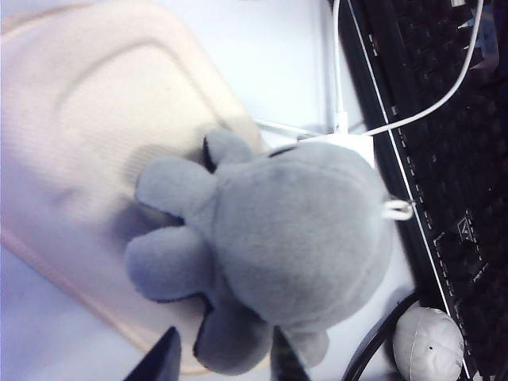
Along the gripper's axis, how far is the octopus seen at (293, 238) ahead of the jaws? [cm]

0.9 cm.

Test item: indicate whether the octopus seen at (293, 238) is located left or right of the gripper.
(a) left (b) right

(b)

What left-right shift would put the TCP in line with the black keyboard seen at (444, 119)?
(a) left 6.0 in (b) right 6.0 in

(b)

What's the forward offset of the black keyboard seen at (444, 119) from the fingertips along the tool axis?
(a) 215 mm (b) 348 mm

(a)

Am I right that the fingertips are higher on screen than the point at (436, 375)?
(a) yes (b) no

(a)

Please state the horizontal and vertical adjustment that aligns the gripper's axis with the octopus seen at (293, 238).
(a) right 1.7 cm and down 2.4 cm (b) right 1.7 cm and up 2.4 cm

(b)

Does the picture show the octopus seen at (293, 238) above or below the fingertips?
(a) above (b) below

(a)

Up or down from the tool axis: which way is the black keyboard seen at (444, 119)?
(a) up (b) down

(b)

